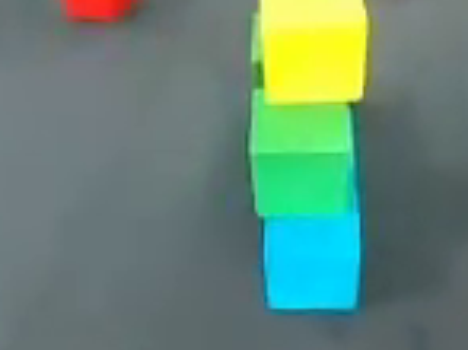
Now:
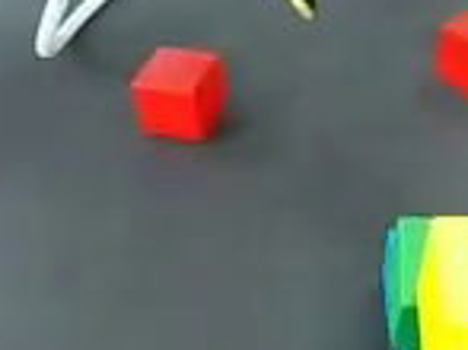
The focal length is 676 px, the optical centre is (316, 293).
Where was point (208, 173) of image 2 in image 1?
[118, 43]
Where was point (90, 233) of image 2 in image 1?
[16, 93]
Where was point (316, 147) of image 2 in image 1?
[211, 19]
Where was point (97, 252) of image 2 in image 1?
[20, 105]
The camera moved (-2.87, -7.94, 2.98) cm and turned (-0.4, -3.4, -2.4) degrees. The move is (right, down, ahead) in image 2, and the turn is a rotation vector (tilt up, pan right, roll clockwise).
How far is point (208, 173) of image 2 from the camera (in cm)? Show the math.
In image 1: (118, 43)
Lens distortion: too large to triangulate
Depth by eye ≈ 28.7 cm
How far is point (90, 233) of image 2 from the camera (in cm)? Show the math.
In image 1: (16, 93)
Lens distortion: too large to triangulate
Depth by eye ≈ 27.1 cm
